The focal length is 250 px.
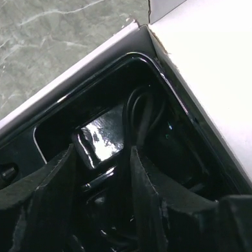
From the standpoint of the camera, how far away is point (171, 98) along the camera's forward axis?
15.2cm

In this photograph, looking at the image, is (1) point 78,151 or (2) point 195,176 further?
(1) point 78,151

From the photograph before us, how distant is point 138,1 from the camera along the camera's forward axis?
0.702 feet

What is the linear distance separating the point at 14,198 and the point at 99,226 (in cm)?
11.1

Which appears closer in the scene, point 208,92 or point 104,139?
point 208,92

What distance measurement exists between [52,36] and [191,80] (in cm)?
15.4

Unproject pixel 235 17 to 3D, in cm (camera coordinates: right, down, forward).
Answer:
(5.8, -5.7, 13.5)

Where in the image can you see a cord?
(135, 108)

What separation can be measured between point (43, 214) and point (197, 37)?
0.118 metres

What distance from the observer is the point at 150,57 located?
156mm

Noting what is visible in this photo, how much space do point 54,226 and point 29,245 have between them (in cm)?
2.9

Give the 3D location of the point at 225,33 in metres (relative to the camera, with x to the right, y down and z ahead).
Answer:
(0.053, -0.049, 0.137)

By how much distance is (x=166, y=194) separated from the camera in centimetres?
8.3

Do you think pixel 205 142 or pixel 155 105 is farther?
pixel 155 105

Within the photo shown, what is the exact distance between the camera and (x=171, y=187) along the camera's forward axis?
0.090 m

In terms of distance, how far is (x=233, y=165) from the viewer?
145 millimetres

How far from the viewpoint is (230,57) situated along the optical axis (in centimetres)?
13.7

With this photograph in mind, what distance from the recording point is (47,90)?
0.165 meters
